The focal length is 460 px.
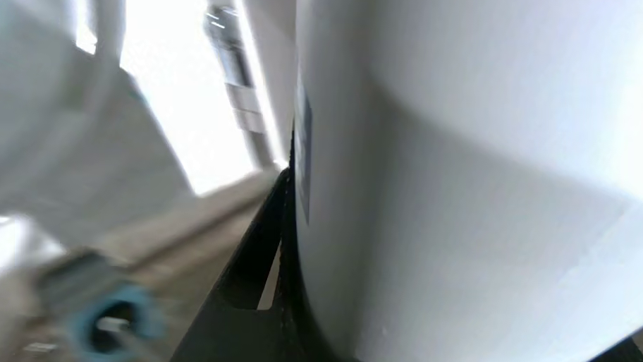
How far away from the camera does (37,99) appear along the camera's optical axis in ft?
1.19

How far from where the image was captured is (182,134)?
0.38 meters

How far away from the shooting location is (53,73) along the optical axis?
1.182ft

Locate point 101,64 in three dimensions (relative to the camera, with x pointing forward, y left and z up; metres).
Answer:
(0.349, 0.160, 0.084)

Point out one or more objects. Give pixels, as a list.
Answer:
- white bottle [500, 160]

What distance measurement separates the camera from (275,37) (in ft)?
1.04

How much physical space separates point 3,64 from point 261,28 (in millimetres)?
208

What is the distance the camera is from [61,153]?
367 mm

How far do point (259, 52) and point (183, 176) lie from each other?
12.7cm

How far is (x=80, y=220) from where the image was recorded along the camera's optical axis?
382mm

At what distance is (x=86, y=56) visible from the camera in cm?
35.0

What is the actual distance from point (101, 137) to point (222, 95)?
0.320 feet

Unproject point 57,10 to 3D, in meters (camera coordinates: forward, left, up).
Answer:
(0.350, 0.191, 0.123)

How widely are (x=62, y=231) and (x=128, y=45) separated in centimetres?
16.2

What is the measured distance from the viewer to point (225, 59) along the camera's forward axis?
362mm
